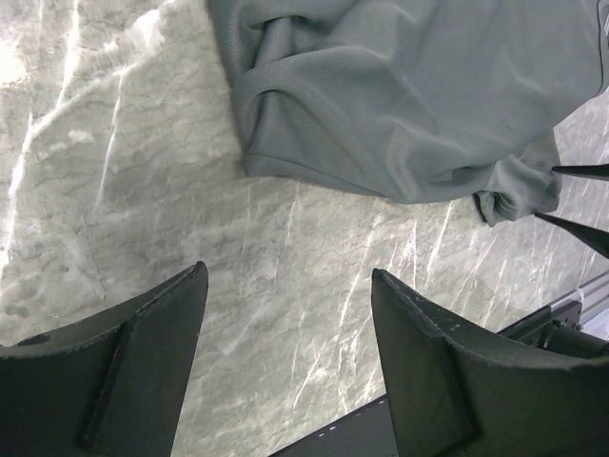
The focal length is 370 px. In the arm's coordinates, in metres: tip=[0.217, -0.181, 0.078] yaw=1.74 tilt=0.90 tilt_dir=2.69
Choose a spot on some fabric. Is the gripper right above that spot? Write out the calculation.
Fabric: at (401, 100)
Where the gripper would land: (220, 243)
Error right in the image ~ 0.132 m
Error up in the image ~ 0.086 m
Image right, in the arm's axes = (cos(yaw), sin(yaw)) = (cos(1.74), sin(1.74)) = (-0.168, 0.986)
Image up, in the arm's axes = (-sin(yaw), cos(yaw)) = (-0.986, -0.168)
Move = error right * image right + error up * image up = 0.132 * (-0.168, 0.986) + 0.086 * (-0.986, -0.168) = (-0.107, 0.116) m
Goal = tip + move = (0.217, -0.181) + (-0.107, 0.116) = (0.110, -0.065) m
Distance to move = sqrt((-0.107)**2 + 0.116**2) = 0.158 m
Lined up (within 0.02 m)? 0.158 >= 0.02, so no
